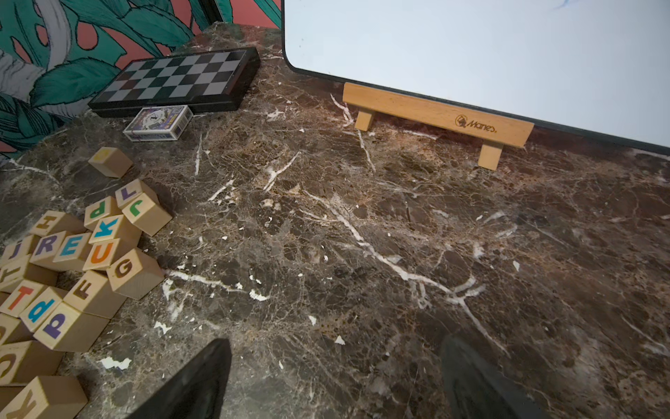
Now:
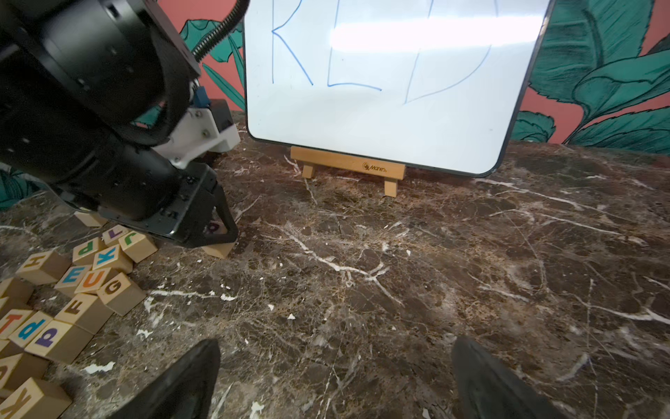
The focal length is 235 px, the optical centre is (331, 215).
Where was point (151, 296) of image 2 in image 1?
[170, 279]
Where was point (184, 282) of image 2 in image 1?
[207, 266]
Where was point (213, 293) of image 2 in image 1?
[240, 287]
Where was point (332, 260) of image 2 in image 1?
[397, 261]
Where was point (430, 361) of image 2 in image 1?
out of view
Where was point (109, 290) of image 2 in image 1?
[119, 272]
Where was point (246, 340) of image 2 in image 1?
[280, 364]
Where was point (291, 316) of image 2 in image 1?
[340, 340]
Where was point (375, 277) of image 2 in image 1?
[462, 298]
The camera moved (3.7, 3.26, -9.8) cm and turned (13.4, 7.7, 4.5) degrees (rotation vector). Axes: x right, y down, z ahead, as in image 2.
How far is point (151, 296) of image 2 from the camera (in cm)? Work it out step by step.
In image 1: (170, 279)
Lens distortion: small
Without the rotation = (170, 279) rotated by (-13.4, -7.7, -4.5) degrees = (105, 373)
Shift in y = 373 − 296 = 77 px
Pixels from centre = 373 − 215 = 158 px
Depth = (focal length × move down − pixels from centre × move ahead) / shift = (235 × 3.26 − 158 × (-9.8)) / 77 = (766.1 − (-1548.4)) / 77 = 2314.5 / 77 = 30.1 cm
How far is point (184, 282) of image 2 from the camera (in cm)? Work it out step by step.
In image 1: (207, 266)
Lens distortion: small
Without the rotation = (207, 266) rotated by (-13.4, -7.7, -4.5) degrees = (156, 349)
Shift in y = 349 − 282 = 67 px
Pixels from centre = 349 − 215 = 134 px
Depth = (focal length × move down − pixels from centre × move ahead) / shift = (235 × 3.26 − 134 × (-9.8)) / 67 = (766.1 − (-1313.2)) / 67 = 2079.3 / 67 = 31.0 cm
